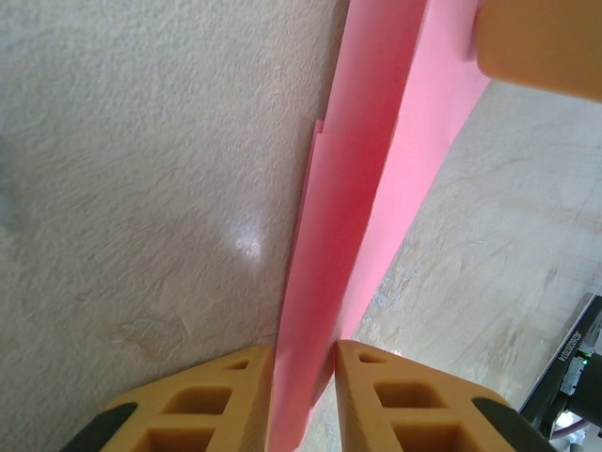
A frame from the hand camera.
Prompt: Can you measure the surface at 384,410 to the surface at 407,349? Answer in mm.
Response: ~89 millimeters

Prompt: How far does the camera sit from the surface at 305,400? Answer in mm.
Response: ~99 millimeters

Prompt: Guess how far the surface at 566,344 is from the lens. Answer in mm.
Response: ~361 millimeters

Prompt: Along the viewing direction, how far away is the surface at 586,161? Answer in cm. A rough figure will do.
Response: ~24 centimeters

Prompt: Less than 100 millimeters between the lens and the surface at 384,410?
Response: Yep

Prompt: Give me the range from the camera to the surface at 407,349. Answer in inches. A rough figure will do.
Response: ~6 inches

